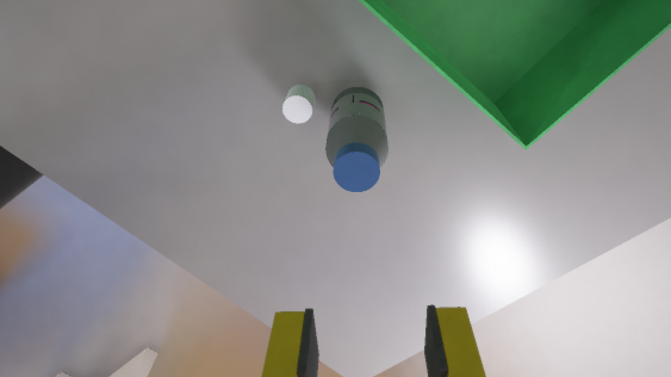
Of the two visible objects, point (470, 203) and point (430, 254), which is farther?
point (430, 254)

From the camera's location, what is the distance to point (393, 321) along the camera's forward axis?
19.25 inches

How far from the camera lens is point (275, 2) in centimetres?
30.9

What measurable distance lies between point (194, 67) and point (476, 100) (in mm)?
221

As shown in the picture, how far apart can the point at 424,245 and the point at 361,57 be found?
0.660ft

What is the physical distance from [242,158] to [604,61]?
0.288 metres

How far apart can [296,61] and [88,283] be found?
1.483 meters

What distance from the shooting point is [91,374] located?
177.6 centimetres

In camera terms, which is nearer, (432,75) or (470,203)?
(432,75)

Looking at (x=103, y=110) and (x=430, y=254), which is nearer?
(x=103, y=110)

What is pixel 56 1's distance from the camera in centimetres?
31.9

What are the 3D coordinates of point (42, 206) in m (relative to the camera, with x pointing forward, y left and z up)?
(1.322, 0.896, -0.055)

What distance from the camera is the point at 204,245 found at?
440 mm

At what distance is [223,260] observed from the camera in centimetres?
45.0

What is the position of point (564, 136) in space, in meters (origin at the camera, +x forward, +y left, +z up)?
(0.353, -0.198, 0.045)

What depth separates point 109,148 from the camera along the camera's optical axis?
15.13 inches

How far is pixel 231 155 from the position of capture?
15.02 inches

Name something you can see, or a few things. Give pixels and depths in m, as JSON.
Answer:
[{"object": "cap", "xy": [299, 104], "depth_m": 0.324}, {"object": "bin", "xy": [528, 26], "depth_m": 0.305}, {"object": "bottle", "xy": [356, 138], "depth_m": 0.272}]
